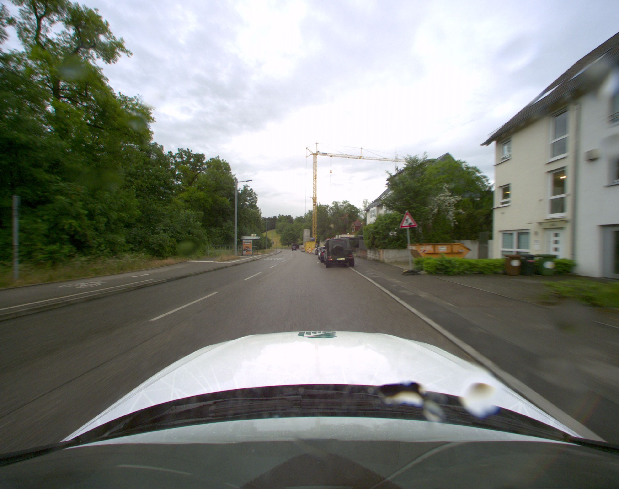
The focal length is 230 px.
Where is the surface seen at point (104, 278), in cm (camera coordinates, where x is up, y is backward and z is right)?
(-153, -1023, -923)

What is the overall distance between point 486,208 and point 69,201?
24429 mm

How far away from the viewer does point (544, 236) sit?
1191 cm

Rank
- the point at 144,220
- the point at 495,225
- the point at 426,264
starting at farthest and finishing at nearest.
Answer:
1. the point at 144,220
2. the point at 495,225
3. the point at 426,264

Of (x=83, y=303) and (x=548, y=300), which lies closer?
(x=548, y=300)

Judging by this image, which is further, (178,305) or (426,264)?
(426,264)

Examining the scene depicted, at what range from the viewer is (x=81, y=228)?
11.2 meters

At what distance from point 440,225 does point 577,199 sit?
28.7 ft

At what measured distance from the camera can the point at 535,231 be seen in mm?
12346

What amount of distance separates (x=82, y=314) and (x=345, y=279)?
8309 mm

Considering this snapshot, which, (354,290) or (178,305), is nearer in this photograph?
(178,305)

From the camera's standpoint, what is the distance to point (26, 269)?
8.62 meters

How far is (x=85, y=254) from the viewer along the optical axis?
11.5 m

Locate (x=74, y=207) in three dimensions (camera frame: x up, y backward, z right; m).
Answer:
(1.63, -10.75, -11.10)

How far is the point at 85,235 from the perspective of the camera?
11380mm

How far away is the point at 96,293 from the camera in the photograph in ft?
24.0

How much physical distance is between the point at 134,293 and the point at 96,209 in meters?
8.04

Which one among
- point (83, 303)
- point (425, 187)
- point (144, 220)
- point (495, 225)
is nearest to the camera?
point (83, 303)

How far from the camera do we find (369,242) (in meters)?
21.5

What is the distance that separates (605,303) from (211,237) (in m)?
42.6

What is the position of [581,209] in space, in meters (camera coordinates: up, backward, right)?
(1.46, -10.16, 11.74)

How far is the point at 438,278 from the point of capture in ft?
31.1

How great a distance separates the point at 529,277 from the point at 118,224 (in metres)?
21.6
